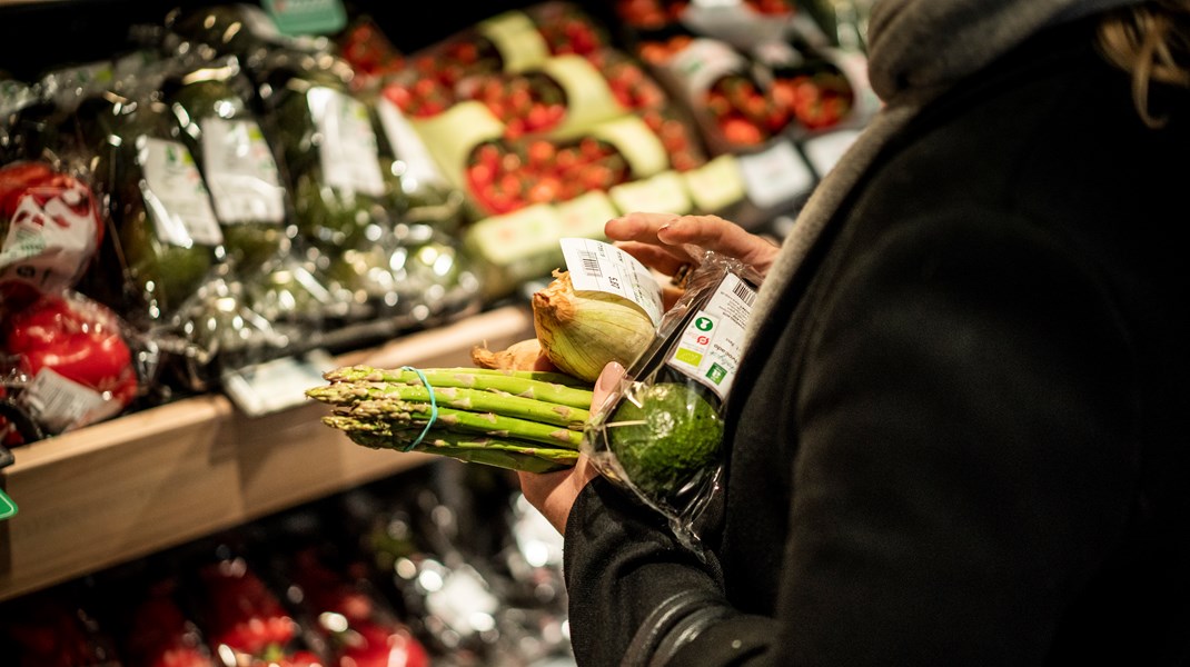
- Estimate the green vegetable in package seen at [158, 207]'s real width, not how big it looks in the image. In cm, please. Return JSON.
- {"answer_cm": 8.1}
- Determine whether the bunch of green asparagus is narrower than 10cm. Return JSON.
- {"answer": true}
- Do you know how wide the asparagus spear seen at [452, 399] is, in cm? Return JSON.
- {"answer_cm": 1.3}
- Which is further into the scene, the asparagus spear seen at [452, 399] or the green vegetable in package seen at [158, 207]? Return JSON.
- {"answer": "green vegetable in package"}
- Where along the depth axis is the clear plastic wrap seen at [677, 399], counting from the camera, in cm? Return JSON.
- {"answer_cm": 89.1}
